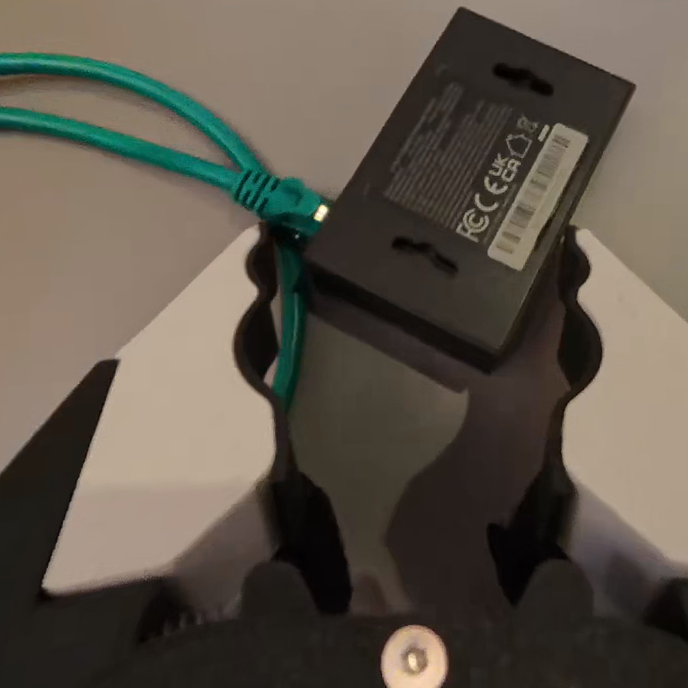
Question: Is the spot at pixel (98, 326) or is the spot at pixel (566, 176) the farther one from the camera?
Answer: the spot at pixel (98, 326)

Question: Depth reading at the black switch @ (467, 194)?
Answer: approximately 0.125m

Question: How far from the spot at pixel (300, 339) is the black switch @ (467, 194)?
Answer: approximately 0.058m

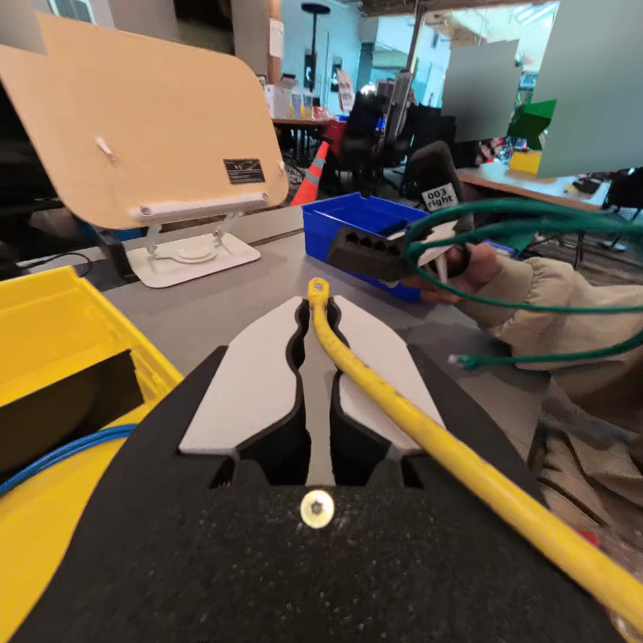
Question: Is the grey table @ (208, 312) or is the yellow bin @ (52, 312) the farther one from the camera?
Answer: the grey table

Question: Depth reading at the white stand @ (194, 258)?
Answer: approximately 0.525m

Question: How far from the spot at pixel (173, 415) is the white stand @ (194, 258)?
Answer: approximately 0.522m

